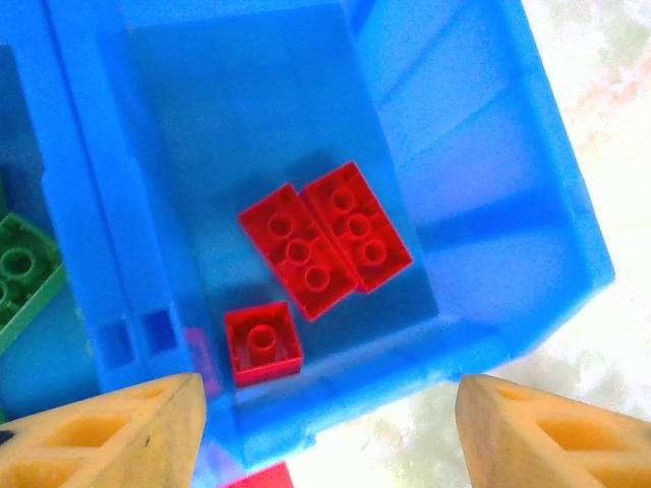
Work out how far left or right the green brick at column 20, row 275 is from the claw.
A. left 5.4 inches B. right 5.4 inches
Answer: A
7 inches forward along the gripper axis — would that still leave it short of the green brick at column 20, row 275?
A. No B. Yes
Answer: A
